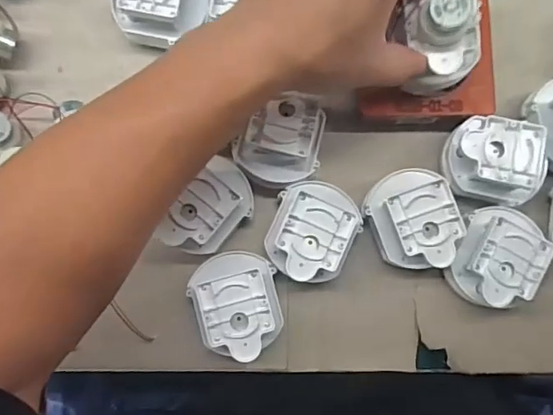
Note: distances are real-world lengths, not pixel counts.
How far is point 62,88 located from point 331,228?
0.762 ft

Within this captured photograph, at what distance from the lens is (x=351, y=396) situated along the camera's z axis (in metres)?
0.49

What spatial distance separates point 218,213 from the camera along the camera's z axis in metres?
0.33

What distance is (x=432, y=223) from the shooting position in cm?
33.5

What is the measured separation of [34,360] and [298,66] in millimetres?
197

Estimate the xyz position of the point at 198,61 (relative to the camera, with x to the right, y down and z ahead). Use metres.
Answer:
(-0.037, -0.069, 0.234)

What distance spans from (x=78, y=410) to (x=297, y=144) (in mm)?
399

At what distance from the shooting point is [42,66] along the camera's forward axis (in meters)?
0.39

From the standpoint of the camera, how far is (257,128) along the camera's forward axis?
33.8 cm

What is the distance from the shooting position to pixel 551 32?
0.41 meters

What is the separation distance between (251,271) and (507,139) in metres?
0.20

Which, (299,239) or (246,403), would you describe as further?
(246,403)

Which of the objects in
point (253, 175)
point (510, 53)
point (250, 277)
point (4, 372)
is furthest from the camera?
point (510, 53)

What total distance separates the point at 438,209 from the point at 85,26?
30.8 centimetres

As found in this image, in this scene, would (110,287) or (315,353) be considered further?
(315,353)

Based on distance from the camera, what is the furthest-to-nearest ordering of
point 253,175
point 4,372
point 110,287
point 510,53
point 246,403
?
point 246,403 → point 510,53 → point 253,175 → point 110,287 → point 4,372

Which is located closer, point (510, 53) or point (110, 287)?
point (110, 287)

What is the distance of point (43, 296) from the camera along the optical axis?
9.31 inches

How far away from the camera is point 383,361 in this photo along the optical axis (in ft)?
1.20

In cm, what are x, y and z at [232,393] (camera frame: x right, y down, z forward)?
(-4.4, 18.5, 49.3)

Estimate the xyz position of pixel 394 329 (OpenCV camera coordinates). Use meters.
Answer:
(0.087, 0.090, 0.367)

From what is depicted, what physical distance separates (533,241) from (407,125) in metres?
0.12

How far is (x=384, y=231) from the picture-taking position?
0.35 meters
